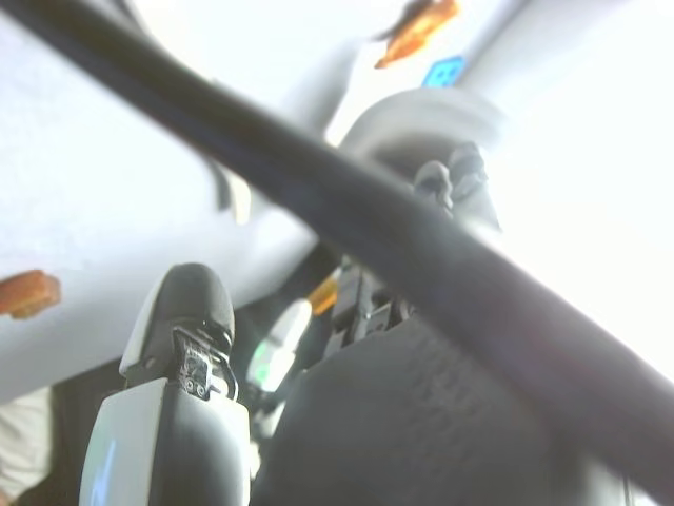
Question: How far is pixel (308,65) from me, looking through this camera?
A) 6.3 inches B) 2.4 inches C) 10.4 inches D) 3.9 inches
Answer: C)

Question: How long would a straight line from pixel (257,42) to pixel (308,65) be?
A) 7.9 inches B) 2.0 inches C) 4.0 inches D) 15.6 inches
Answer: B)

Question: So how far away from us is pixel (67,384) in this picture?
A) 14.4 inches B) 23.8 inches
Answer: B)

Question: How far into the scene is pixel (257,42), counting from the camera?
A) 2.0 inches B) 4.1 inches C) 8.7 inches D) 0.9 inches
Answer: C)

